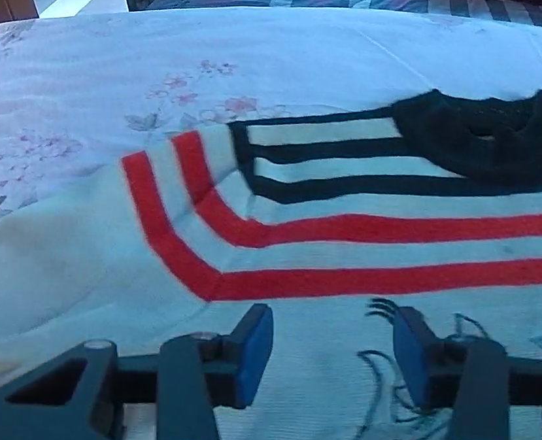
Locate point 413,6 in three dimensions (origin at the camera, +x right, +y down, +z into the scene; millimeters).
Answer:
(339, -526, 1076)

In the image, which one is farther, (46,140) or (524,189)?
(46,140)

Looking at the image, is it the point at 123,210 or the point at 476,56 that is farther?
the point at 476,56

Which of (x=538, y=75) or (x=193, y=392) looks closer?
(x=193, y=392)

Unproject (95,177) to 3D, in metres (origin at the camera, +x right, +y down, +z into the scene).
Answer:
(-0.129, -0.030, 0.340)

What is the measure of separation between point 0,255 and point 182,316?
15.5 centimetres

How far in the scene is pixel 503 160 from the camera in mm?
313

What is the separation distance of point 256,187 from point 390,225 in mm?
92

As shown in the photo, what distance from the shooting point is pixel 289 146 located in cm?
34.9

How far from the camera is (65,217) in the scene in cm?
31.8

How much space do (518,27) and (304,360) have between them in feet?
1.455

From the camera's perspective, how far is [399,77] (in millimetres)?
408

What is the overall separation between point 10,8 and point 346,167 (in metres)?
2.459

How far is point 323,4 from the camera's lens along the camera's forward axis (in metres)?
1.128

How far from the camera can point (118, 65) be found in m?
0.481

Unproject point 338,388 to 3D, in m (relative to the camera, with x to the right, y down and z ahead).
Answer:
(0.031, 0.081, 0.224)

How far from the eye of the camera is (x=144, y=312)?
260 millimetres

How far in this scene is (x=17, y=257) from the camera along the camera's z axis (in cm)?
30.4

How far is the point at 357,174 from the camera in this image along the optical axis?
1.057ft

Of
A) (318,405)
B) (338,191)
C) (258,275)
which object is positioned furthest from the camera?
(338,191)

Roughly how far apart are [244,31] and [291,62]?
93 millimetres

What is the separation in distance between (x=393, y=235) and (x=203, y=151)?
148mm

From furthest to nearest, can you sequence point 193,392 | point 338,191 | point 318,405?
point 338,191 > point 318,405 > point 193,392
